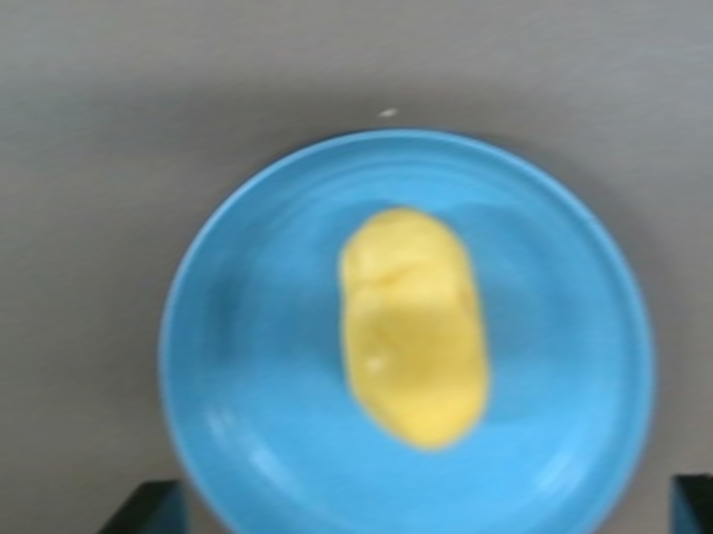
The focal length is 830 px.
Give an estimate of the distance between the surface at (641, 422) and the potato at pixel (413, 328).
Approximately 10.7cm.
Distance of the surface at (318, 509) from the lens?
Approximately 37.3cm.
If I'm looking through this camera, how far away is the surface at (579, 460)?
Approximately 34.6cm.
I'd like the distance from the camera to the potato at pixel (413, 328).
Approximately 31.0cm.
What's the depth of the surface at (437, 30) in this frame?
Approximately 33.0cm.
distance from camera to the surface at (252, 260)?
Approximately 35.5cm.
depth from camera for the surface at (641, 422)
Approximately 33.3cm.
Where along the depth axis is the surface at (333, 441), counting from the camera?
Approximately 36.9cm.
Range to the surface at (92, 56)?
Approximately 35.9cm.
